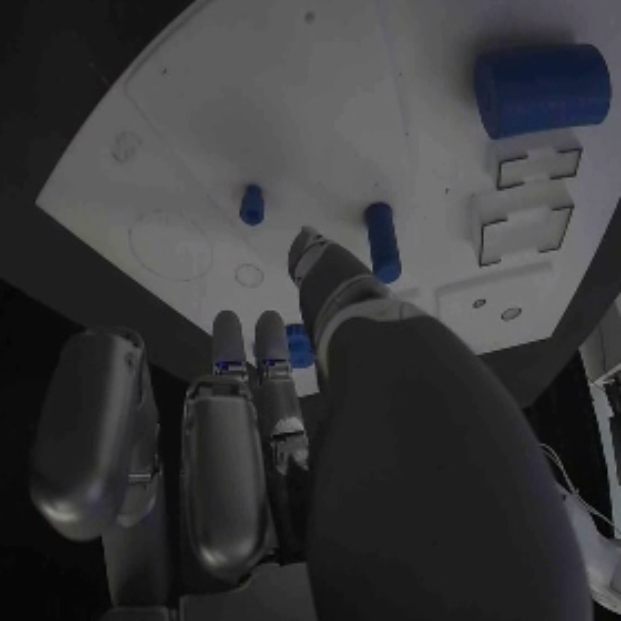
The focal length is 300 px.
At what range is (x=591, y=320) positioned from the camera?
0.980ft

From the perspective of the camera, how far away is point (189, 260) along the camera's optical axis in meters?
0.219

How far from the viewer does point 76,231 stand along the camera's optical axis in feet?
0.593

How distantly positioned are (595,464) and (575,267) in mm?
1366

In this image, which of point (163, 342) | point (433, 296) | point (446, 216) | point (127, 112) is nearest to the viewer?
point (127, 112)

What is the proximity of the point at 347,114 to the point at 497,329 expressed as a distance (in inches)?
10.88

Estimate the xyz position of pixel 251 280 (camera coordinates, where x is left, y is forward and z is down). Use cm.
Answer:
(4.8, 24.3, -2.0)

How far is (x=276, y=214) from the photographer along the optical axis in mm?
175

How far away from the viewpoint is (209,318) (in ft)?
0.923

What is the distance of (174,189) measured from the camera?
17.2cm

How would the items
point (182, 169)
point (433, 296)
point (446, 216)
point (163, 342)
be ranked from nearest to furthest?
point (182, 169) → point (446, 216) → point (433, 296) → point (163, 342)

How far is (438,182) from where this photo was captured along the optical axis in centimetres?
17.3

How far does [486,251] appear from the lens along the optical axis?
0.186 metres

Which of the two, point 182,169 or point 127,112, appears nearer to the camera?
point 127,112

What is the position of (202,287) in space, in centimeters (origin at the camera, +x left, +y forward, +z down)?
(9.0, 24.5, -1.8)

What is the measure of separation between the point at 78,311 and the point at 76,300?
0.020 metres

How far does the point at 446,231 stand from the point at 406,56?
11.1cm

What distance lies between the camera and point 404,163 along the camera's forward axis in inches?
5.93

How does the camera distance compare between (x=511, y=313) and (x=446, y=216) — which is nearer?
(x=446, y=216)

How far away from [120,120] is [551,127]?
0.209m

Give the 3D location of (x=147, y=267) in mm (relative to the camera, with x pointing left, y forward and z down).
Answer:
(128, 219, -31)

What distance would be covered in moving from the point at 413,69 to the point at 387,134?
29mm
